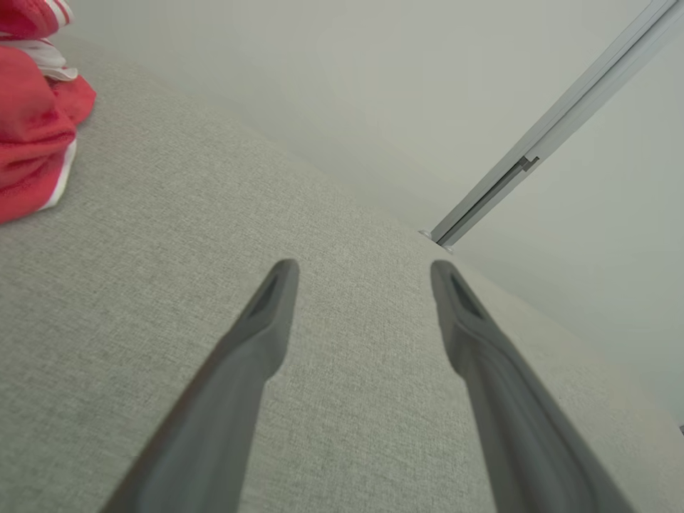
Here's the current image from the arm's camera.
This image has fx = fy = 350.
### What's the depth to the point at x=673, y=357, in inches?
Somewhere near 33.0 in.

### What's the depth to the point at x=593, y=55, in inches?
Somewhere near 21.0 in.

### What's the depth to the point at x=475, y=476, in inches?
Somewhere near 9.4 in.

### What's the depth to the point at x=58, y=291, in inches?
Somewhere near 7.6 in.

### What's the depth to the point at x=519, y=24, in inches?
Somewhere near 21.0 in.

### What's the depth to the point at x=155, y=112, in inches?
Somewhere near 13.5 in.

